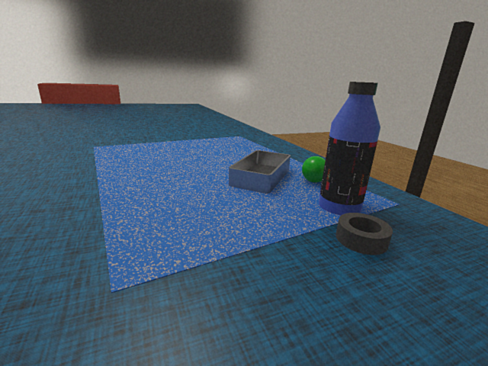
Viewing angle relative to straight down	68°
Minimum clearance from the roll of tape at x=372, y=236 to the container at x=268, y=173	0.117 m
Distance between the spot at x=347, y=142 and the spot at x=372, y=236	0.109 m
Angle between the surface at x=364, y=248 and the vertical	0°
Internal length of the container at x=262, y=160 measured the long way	0.119 m
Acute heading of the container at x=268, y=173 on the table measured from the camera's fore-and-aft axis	22°
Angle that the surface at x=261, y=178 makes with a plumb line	0°
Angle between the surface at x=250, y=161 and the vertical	1°
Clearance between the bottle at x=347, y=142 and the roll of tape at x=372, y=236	0.025 m
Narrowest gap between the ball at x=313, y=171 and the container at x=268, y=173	0.029 m
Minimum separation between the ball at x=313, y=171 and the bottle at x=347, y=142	0.040 m
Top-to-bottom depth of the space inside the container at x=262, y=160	0.026 m
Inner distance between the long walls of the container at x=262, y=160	0.062 m
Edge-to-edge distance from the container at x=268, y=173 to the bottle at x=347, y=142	0.070 m
